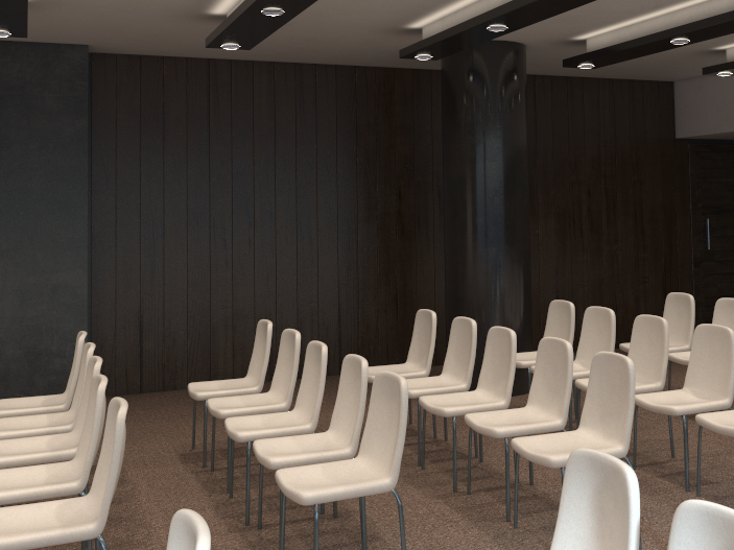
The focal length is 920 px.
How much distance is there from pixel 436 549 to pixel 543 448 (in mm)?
713

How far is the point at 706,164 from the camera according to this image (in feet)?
36.0

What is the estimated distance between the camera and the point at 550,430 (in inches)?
201

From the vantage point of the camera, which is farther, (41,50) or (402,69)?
(402,69)

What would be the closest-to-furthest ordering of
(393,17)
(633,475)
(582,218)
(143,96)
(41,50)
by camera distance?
(633,475)
(393,17)
(41,50)
(143,96)
(582,218)

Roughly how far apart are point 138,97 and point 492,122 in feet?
10.9

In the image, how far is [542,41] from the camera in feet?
26.2

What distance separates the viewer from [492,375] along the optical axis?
5.97 metres

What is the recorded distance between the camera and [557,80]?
33.3 ft

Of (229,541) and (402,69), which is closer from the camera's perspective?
(229,541)

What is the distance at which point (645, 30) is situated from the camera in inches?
278

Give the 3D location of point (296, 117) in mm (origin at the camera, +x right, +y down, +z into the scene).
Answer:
(-715, -1582, 9142)

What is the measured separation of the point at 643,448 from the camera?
6338 millimetres

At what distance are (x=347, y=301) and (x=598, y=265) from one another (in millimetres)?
3066

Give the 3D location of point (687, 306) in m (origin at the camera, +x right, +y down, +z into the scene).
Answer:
(2.73, 0.27, 7.73)

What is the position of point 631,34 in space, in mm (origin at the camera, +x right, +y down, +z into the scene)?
(2177, -1970, 7252)

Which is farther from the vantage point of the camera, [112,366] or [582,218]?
[582,218]

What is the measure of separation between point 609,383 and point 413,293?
4.96 metres

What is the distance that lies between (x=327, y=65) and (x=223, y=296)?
2530mm

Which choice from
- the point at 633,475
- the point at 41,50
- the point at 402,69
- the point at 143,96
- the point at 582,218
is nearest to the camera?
the point at 633,475

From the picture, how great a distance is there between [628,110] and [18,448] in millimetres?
7835

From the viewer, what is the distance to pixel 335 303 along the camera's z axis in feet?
30.9

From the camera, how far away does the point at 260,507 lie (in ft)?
16.5
